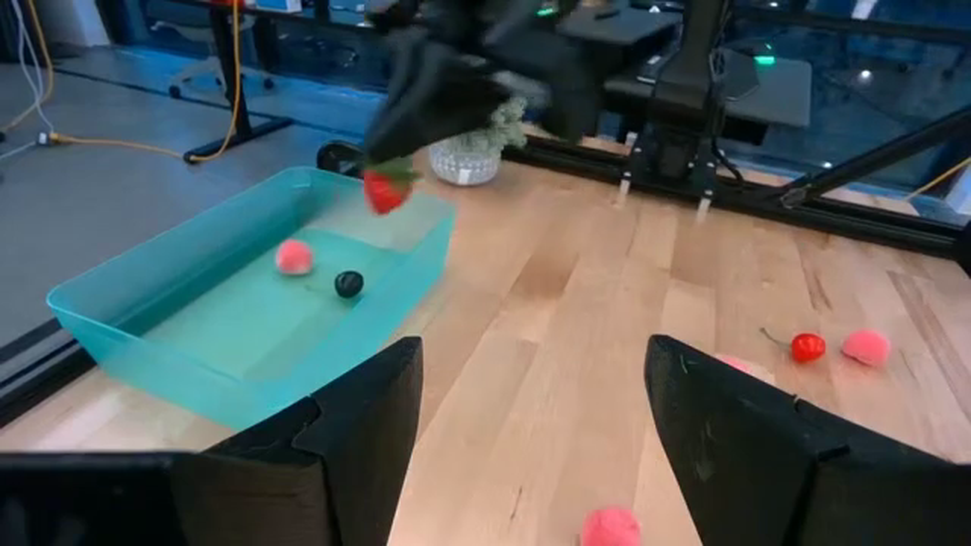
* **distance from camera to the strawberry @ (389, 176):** 305mm
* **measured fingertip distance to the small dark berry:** 346mm
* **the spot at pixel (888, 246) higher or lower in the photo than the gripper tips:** higher
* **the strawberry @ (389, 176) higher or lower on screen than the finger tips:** higher
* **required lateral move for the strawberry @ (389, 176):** left
